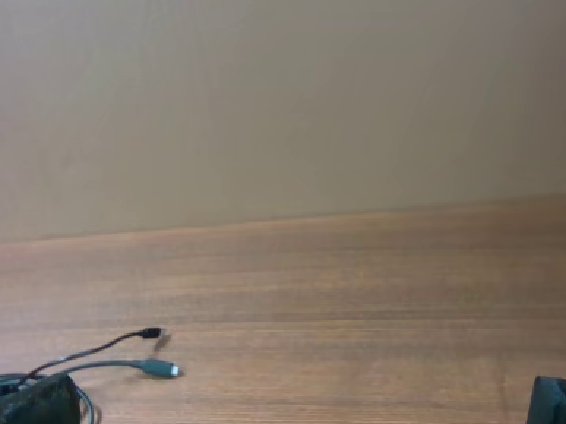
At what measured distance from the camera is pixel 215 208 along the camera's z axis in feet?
2.210

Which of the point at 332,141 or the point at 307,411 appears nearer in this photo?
the point at 307,411

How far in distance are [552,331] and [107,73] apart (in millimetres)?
572

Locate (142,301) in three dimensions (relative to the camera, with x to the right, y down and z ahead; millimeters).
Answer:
(-150, 97, 519)

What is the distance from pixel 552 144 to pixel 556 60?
0.315 feet

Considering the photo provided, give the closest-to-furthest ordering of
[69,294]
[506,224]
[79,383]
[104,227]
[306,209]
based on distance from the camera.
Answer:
[79,383]
[506,224]
[69,294]
[306,209]
[104,227]

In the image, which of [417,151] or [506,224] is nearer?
[506,224]

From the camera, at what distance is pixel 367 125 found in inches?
22.82

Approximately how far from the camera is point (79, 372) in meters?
0.425

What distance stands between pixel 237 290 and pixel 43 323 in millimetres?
212

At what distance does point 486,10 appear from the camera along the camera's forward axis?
50.0cm

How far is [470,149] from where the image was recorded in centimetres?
56.7

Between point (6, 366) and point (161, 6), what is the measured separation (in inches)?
16.46

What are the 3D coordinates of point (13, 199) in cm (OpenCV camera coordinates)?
(-40.3, -1.8, 73.5)

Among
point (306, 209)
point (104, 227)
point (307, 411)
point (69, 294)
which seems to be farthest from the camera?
point (104, 227)

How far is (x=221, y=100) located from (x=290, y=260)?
22.2cm

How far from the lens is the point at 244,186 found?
0.650 m

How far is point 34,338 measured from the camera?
19.36 inches

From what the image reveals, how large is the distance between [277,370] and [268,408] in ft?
0.132

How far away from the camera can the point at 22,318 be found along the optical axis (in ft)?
1.757

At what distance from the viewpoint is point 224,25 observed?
563 millimetres

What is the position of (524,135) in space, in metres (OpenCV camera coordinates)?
(0.286, -0.091, 0.546)

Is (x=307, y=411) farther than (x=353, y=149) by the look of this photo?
No
